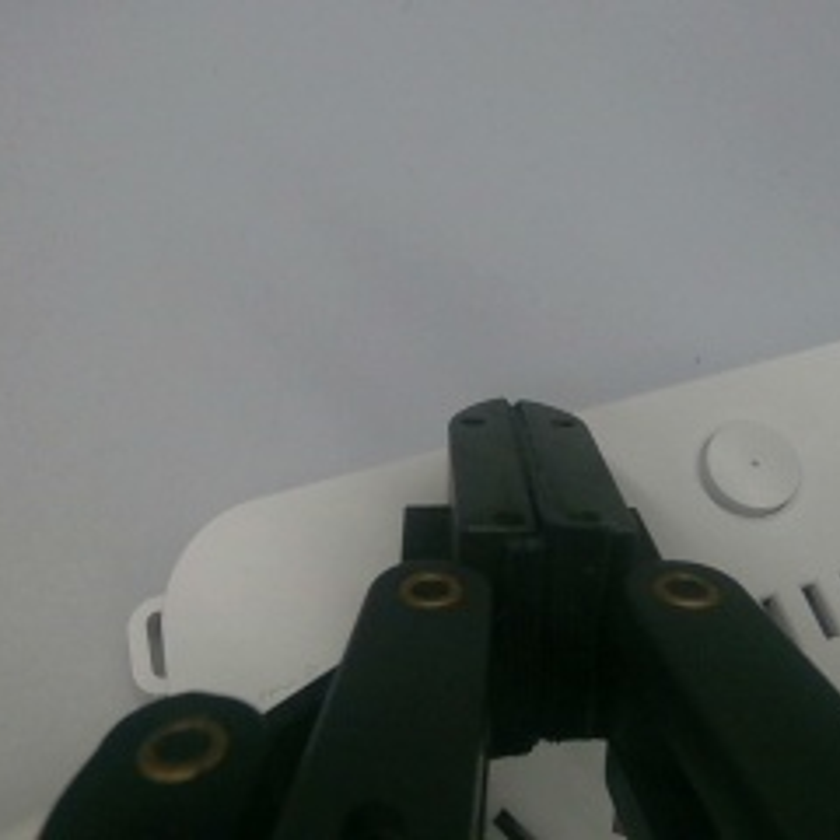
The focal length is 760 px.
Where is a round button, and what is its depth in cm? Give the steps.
Pixel: (750, 460)
Opposite edges: (714, 434), (785, 505)
Apparent span = sqrt((785 - 714)**2 + (505 - 434)**2) = 100 px
Actual span ~ 1.5 cm
Depth = focal length * actual span / apparent span = 760 * 1.5 / 100 = 11.4 cm
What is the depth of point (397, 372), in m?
0.164
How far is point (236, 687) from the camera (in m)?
0.104
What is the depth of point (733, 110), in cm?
20.1
